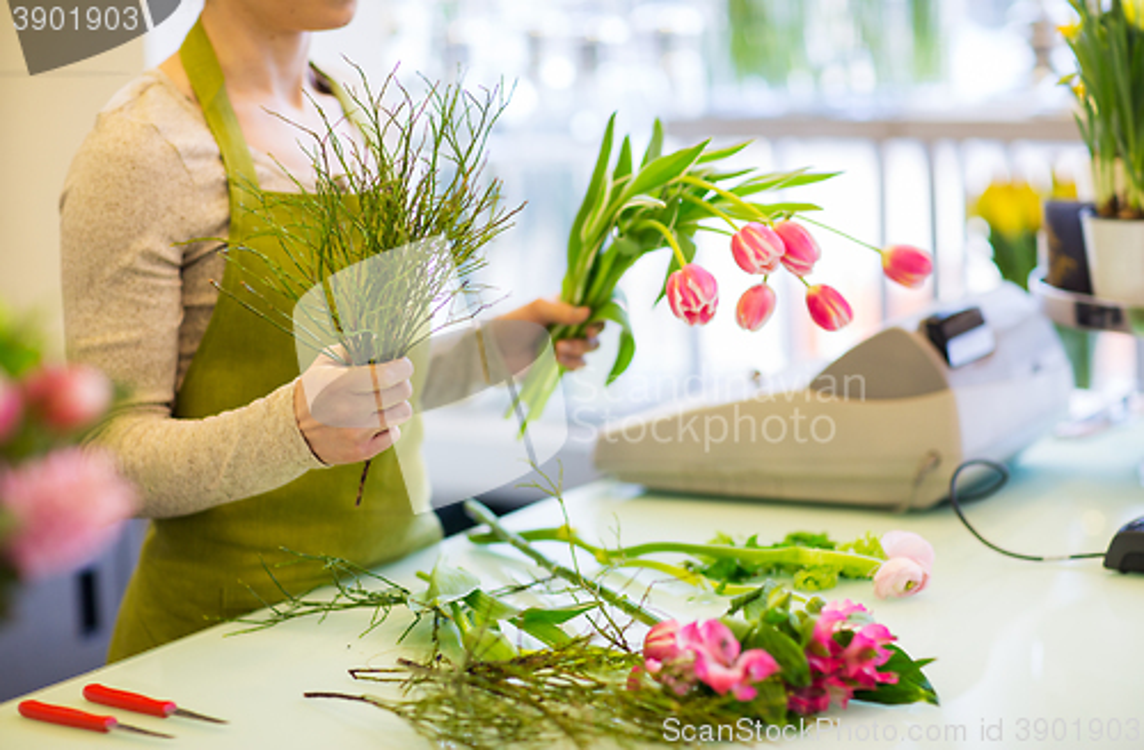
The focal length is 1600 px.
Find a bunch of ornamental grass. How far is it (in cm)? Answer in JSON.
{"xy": [380, 227], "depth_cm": 128.6}
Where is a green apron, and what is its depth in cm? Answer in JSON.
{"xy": [291, 513], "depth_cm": 151.1}
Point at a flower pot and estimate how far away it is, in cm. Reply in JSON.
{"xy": [1067, 248], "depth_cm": 182.5}
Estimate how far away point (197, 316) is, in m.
1.491
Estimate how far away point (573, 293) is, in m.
1.601
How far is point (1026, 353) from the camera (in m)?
1.791
